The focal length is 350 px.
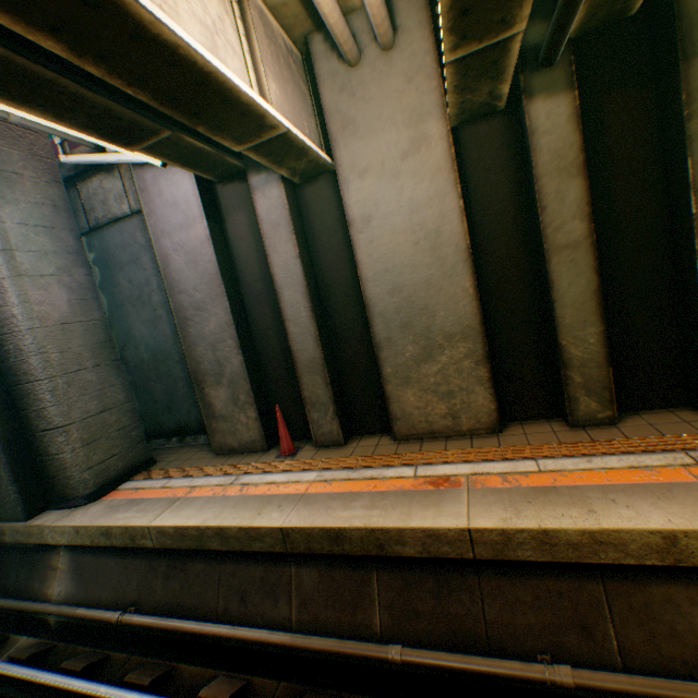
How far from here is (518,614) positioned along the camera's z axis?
3111 mm

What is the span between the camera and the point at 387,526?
11.4 feet

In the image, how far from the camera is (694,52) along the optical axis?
11.6 feet

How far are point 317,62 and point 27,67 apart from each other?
3.23 meters

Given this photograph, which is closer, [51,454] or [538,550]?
[538,550]

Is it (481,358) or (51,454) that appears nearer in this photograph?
(481,358)

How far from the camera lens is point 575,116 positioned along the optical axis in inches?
154

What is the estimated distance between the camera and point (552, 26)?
3.31 meters

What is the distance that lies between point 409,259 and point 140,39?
11.2ft

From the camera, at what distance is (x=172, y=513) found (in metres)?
4.72

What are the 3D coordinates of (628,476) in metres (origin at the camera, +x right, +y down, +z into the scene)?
(2.74, 1.24, 3.41)

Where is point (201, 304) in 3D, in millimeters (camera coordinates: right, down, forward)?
(-2509, -750, 5926)

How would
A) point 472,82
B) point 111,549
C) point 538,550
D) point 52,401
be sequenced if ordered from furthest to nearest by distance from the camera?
point 52,401, point 111,549, point 472,82, point 538,550

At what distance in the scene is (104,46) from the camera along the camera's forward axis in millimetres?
2176

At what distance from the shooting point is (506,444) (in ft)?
14.8

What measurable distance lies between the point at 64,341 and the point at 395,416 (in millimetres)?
5482

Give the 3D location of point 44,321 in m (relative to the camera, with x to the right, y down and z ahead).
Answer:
(-4.78, -0.44, 5.48)

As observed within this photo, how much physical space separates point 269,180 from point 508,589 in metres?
5.69

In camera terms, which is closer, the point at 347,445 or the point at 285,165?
the point at 285,165

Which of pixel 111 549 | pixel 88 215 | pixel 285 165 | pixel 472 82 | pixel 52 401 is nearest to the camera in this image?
pixel 472 82

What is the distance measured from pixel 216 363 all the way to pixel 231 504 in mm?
2443

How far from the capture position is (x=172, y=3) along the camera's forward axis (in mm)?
2475

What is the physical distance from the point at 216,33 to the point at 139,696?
5.94 meters
